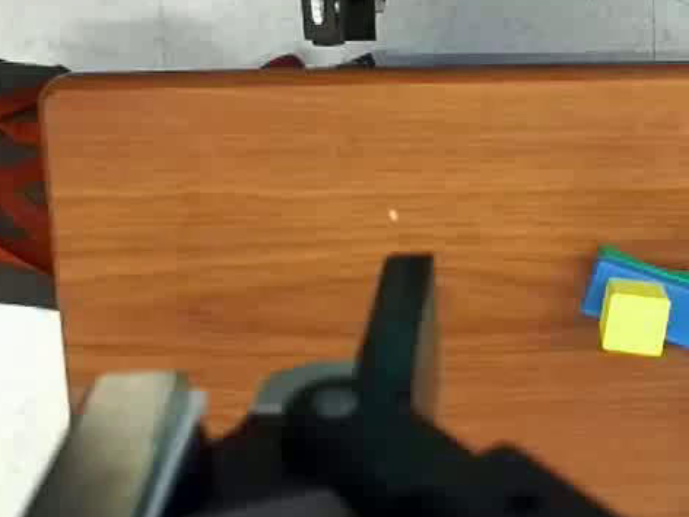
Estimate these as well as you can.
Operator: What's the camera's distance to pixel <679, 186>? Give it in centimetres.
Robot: 57
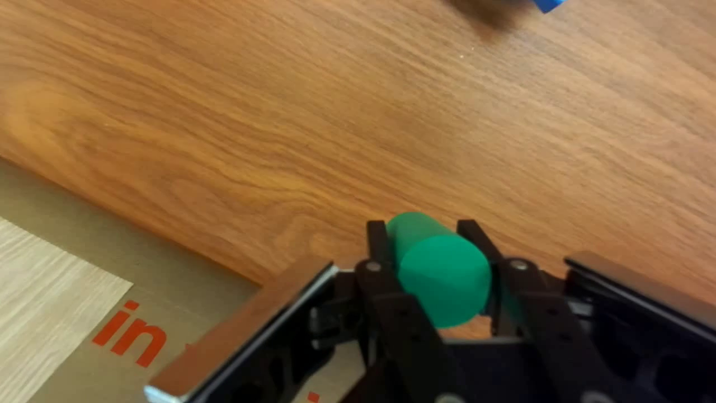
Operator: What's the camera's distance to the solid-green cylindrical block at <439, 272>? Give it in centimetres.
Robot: 12
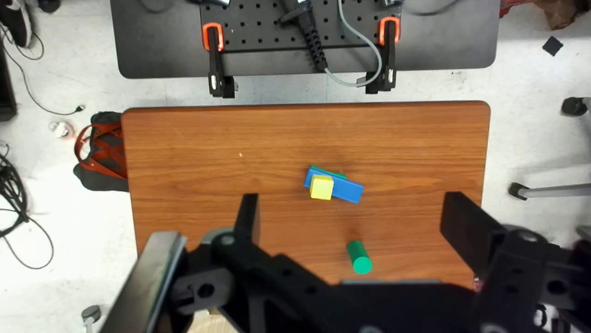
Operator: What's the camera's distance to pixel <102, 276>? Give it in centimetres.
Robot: 147
